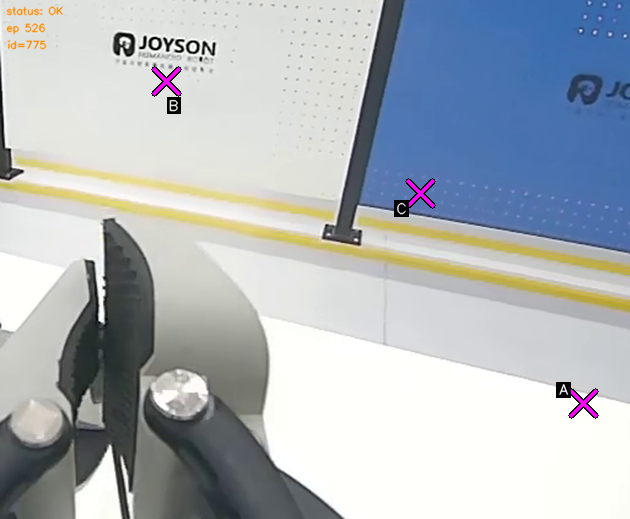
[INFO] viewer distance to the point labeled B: 225 centimetres.
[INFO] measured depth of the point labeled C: 230 centimetres.
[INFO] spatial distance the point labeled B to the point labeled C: 102 centimetres.
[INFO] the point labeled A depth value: 58 centimetres.
